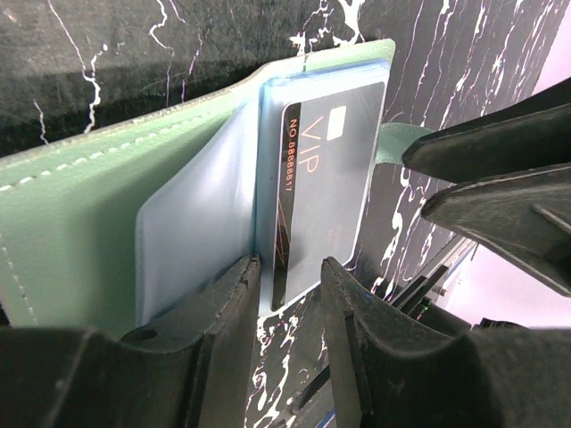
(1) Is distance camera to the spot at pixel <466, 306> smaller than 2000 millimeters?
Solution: yes
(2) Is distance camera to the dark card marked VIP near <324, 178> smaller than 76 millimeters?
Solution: no
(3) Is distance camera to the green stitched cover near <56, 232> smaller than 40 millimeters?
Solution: no
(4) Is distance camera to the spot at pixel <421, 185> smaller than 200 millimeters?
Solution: no
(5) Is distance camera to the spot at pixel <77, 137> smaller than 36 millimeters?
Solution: no
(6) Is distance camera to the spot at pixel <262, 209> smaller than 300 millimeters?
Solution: yes
